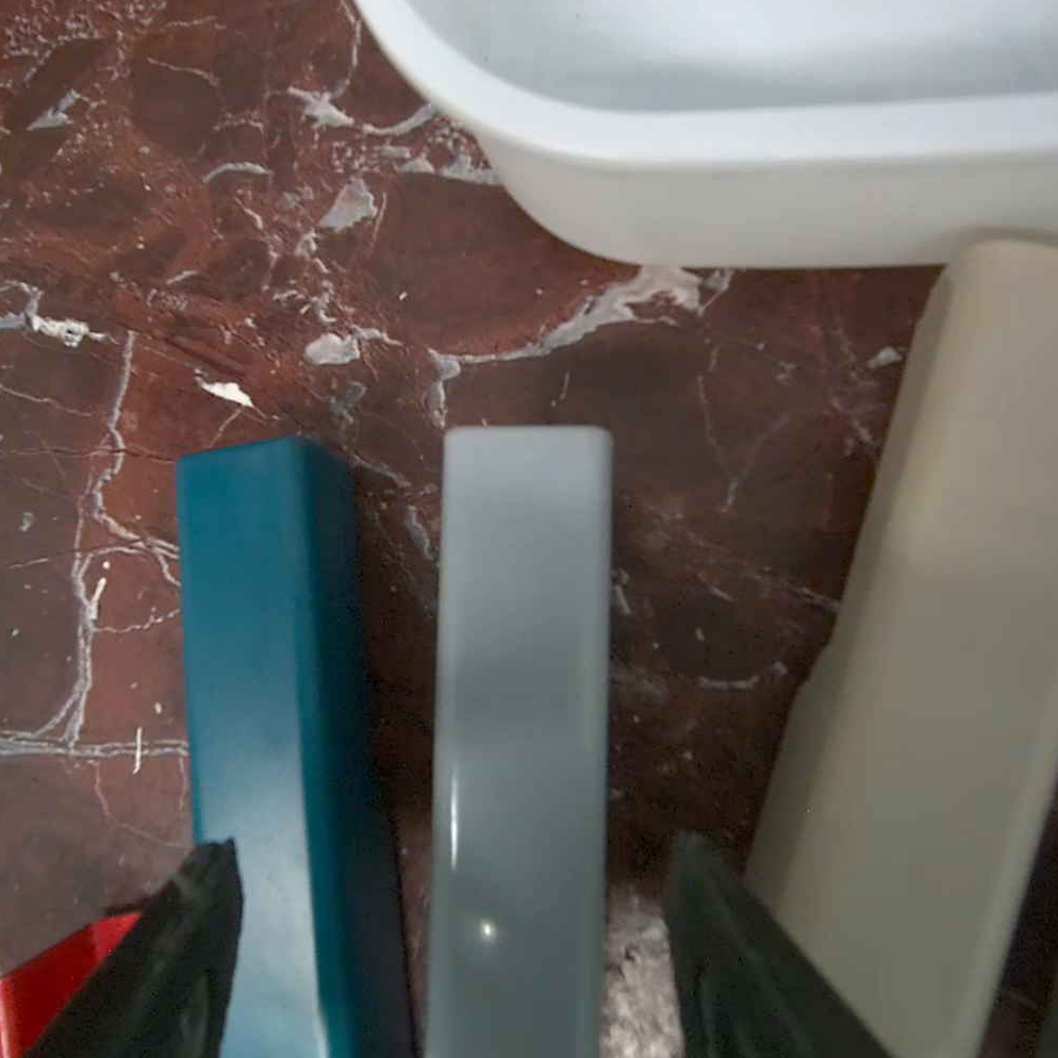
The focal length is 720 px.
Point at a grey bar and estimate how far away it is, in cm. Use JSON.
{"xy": [522, 705], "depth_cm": 11.0}
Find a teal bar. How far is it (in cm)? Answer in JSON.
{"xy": [271, 670], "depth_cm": 12.4}
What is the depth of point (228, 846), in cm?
9.2
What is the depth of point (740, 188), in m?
0.10
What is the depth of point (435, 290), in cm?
16.0
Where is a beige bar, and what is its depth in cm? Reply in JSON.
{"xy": [993, 616], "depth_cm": 9.6}
